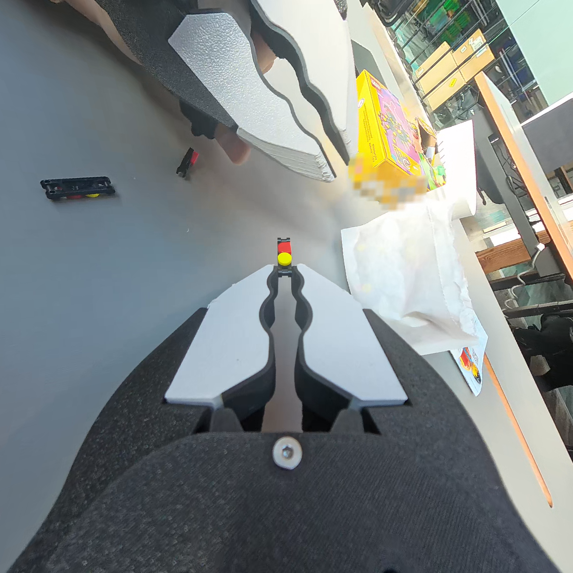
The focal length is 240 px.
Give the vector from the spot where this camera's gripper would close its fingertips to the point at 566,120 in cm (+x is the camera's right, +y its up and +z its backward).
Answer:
(224.0, 131.8, -177.9)

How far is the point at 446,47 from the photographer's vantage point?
3.030 m

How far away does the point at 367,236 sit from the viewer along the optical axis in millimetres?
222

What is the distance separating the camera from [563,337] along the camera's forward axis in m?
1.694

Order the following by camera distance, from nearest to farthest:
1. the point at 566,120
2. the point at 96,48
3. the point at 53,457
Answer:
1. the point at 53,457
2. the point at 96,48
3. the point at 566,120

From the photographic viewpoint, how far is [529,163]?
49.02 inches

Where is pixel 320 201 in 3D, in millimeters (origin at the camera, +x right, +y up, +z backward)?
(34, 86, -244)

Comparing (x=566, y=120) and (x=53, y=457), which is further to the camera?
(x=566, y=120)

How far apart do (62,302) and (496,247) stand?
2.615 metres

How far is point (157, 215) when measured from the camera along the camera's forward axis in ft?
0.490

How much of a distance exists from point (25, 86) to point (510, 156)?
5.912 ft

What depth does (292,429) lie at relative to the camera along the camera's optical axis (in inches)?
6.27

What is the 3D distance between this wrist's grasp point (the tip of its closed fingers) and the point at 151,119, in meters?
0.141

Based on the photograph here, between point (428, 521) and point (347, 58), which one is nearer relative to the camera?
point (428, 521)

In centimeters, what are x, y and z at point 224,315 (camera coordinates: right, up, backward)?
(-2.4, -1.1, -9.1)

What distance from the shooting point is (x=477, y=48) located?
282.2 cm

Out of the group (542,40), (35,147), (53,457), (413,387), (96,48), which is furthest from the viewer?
(542,40)

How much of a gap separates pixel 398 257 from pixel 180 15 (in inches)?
7.53

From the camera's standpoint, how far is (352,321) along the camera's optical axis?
0.089m

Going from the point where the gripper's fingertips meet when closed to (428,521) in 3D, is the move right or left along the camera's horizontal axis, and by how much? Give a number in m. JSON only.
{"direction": "right", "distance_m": 0.025}

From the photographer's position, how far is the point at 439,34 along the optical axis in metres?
3.089

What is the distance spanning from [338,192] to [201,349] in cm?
24.2

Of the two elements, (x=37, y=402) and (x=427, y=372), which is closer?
(x=427, y=372)

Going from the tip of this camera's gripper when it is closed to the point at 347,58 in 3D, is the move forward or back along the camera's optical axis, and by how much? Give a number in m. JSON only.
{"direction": "back", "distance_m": 0.035}

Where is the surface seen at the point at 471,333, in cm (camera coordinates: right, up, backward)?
(13.2, -3.3, -17.1)

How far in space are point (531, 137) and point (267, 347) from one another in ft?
10.364

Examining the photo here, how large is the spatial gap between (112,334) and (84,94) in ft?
0.476
